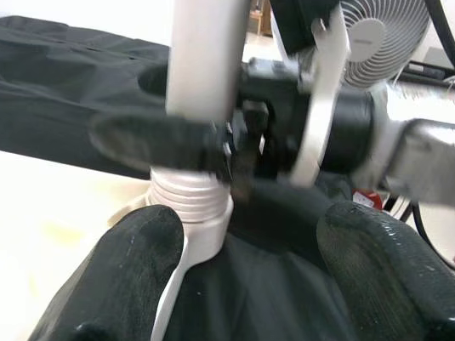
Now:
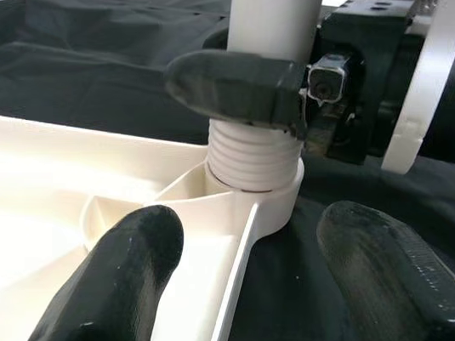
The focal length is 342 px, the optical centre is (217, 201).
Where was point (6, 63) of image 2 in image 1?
out of view
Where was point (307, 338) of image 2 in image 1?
out of view
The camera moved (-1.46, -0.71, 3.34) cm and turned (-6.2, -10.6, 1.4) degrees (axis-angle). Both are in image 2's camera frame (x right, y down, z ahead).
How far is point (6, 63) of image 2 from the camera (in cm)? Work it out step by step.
Match in image 1: out of view, so can't triangulate
Depth ≈ 40.7 cm
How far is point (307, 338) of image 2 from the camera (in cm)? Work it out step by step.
Match in image 1: out of view, so can't triangulate
Depth ≈ 16.3 cm
